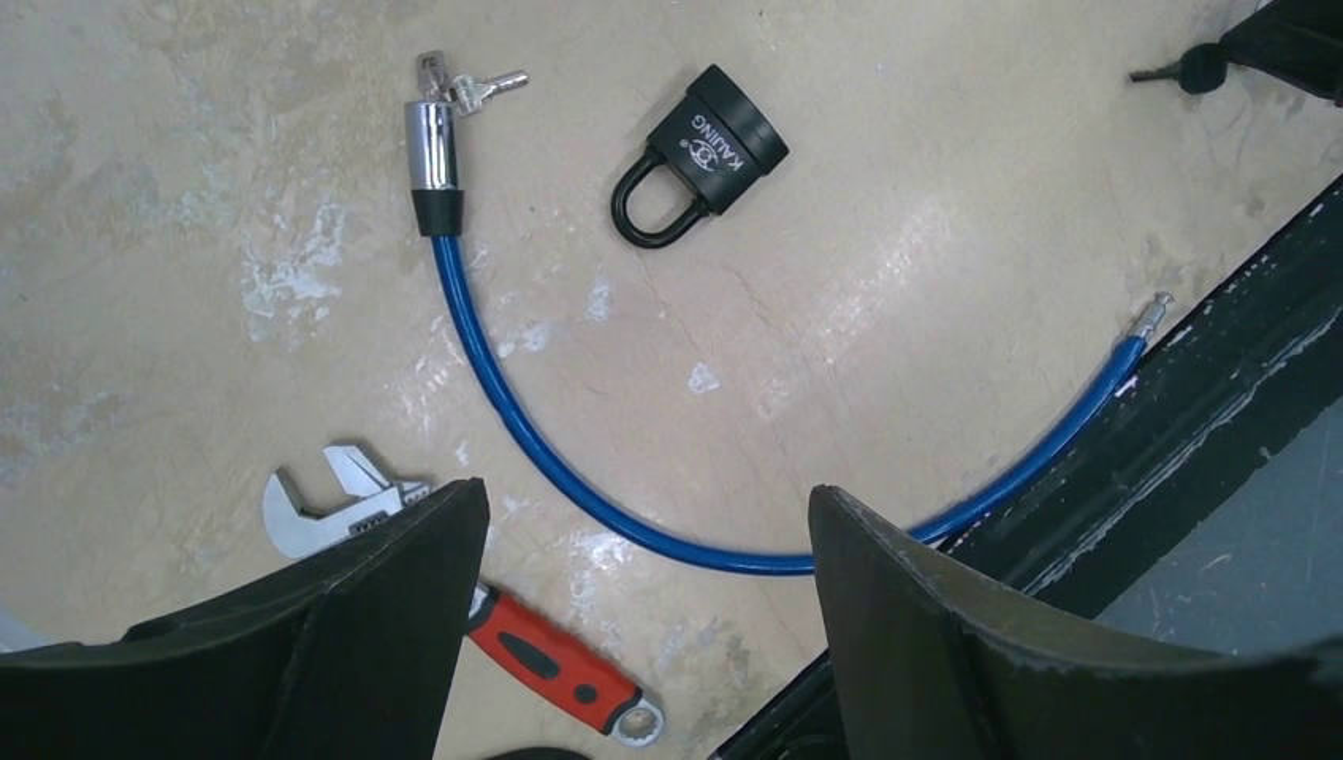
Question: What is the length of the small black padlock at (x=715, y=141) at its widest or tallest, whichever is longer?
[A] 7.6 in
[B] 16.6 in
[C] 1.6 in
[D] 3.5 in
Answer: D

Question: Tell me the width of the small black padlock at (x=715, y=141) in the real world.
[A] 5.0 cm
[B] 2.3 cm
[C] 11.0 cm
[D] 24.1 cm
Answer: A

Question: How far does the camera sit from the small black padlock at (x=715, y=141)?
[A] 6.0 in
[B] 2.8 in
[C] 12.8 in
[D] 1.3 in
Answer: C

